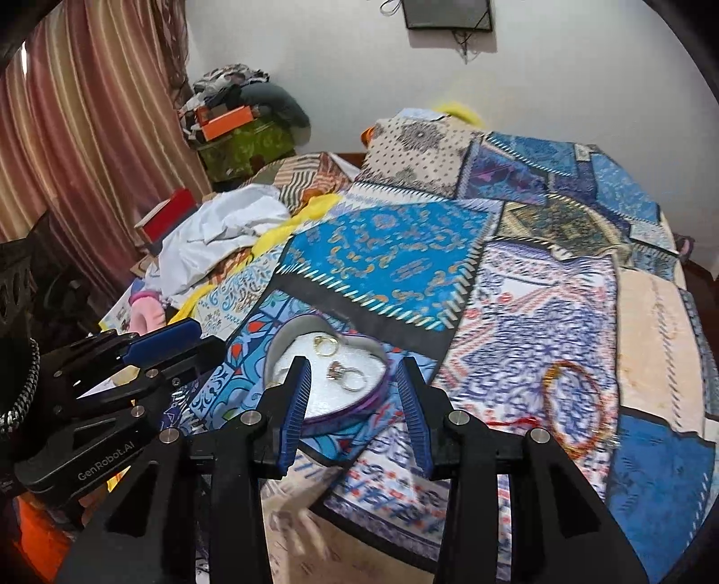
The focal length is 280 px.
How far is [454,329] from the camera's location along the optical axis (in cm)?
24.2

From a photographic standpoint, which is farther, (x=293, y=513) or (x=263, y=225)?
(x=263, y=225)

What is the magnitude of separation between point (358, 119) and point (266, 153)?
1.852 feet

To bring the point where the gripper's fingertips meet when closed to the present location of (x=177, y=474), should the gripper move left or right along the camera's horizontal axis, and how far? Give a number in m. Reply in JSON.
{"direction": "left", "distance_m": 0.046}

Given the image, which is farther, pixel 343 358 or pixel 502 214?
pixel 502 214

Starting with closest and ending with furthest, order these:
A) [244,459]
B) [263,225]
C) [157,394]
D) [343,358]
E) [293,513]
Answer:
[244,459], [157,394], [293,513], [343,358], [263,225]

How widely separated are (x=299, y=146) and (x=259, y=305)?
5.627 feet

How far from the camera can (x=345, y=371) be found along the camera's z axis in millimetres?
208

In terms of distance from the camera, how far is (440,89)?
103.0cm

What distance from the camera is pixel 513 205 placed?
0.375m

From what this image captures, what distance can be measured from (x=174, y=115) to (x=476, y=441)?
1.998 metres

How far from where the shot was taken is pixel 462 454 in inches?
2.56

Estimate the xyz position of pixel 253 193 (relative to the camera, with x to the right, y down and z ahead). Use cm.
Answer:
(-34.2, -36.6, 89.2)

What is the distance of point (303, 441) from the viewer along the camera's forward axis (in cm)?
19.2

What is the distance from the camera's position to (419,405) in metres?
0.088

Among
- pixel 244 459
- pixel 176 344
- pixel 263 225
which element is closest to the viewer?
pixel 244 459

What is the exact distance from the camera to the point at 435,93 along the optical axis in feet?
3.477

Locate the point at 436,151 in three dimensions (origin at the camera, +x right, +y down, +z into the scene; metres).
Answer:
(0.182, -0.309, 0.511)

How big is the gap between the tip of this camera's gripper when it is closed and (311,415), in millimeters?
74

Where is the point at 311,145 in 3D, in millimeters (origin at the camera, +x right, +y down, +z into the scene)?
(-258, -994, 1616)

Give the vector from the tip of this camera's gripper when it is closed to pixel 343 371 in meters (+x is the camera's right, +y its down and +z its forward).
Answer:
(-0.006, 0.019, 0.077)

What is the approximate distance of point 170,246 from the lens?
2.335 ft

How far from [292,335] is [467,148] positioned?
0.544 metres

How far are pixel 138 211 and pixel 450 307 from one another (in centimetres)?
182.1

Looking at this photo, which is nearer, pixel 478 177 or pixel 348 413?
pixel 348 413

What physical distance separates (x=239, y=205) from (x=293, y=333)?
0.757 m

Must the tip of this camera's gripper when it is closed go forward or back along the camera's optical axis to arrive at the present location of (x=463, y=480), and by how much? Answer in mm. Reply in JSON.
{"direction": "back", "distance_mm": 74}
